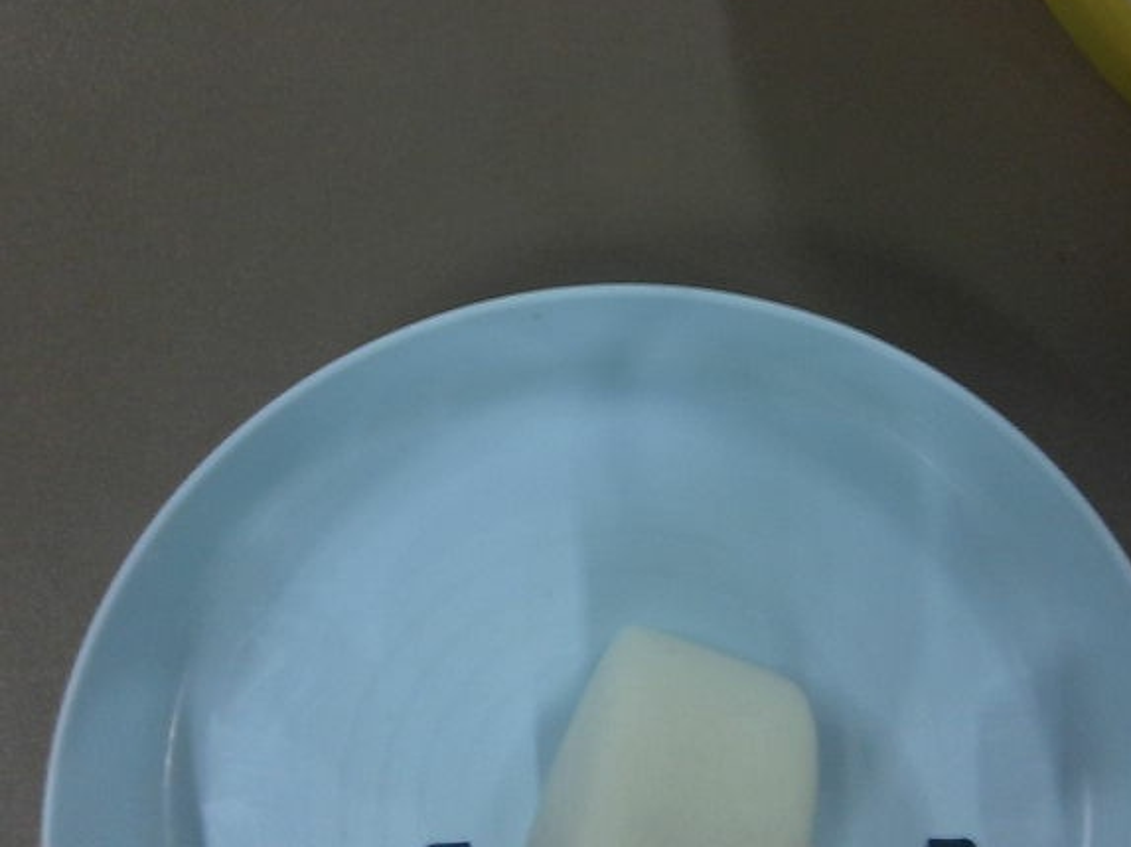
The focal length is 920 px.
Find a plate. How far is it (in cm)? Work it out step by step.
Position in the image: (344, 640)
Edge pixels: (125, 566), (1128, 566)
Span in the image = 1128 - 125 = 1003 px
True span: about 15.4 cm
Distance = focal length * true span / span in the image = 920 * 15.4 / 1003 = 14.1 cm
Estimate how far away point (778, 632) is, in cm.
15.8
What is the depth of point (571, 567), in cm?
15.7
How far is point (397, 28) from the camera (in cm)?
15.8
